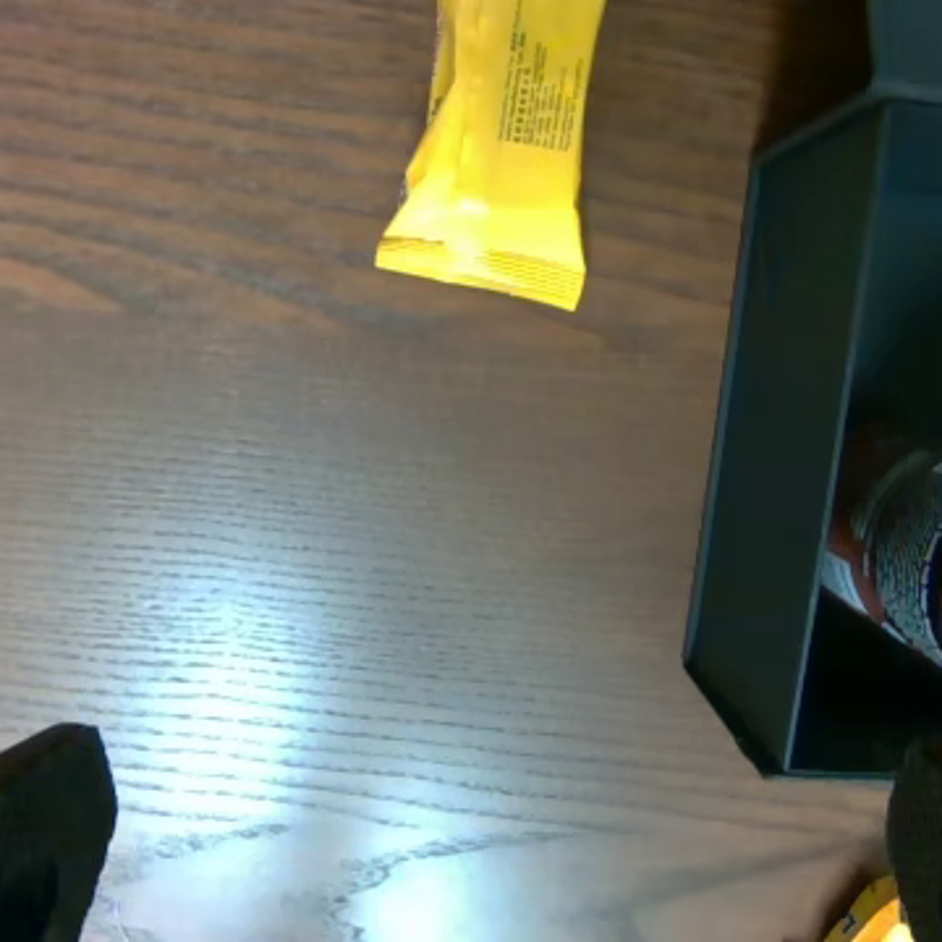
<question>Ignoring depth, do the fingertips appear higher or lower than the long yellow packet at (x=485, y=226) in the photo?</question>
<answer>lower</answer>
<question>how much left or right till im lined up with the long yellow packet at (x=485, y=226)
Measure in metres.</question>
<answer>left 0.003m</answer>
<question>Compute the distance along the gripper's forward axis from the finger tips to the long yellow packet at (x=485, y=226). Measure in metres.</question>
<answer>about 0.195m</answer>
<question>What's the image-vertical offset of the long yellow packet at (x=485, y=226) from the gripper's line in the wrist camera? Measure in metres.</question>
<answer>up 0.026m</answer>
